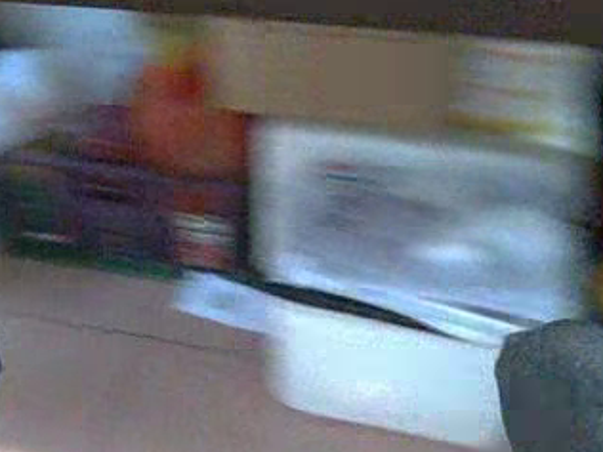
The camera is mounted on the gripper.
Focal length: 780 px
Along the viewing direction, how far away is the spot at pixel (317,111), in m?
0.984m
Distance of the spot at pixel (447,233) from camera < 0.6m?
No
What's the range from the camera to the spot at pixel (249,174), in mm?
1073mm
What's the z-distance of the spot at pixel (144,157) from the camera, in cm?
108.0cm
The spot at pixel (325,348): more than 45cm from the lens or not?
Yes
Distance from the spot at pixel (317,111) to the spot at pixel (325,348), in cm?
29.8cm
